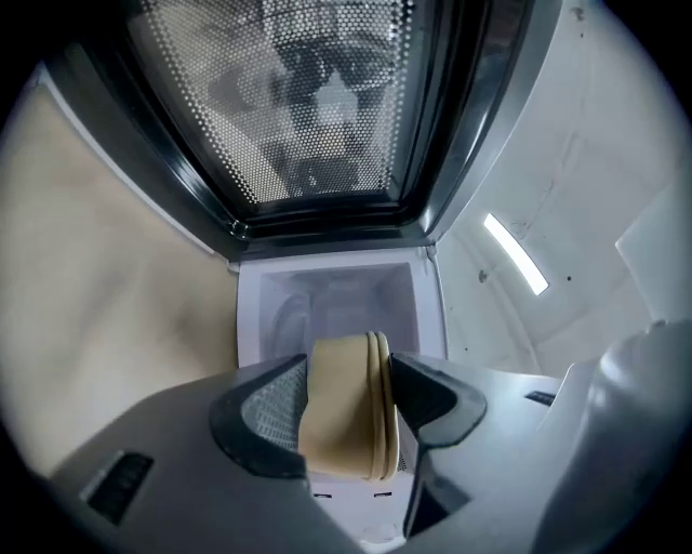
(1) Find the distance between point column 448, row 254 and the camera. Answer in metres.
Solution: about 3.596 m
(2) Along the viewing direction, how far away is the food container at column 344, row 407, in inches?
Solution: about 3.2 in
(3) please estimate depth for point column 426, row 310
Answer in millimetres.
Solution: about 169 mm
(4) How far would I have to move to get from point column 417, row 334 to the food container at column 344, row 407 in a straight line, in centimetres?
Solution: about 11.6 cm
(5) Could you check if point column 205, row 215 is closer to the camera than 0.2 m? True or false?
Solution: true
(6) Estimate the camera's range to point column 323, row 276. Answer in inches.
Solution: about 7.5 in
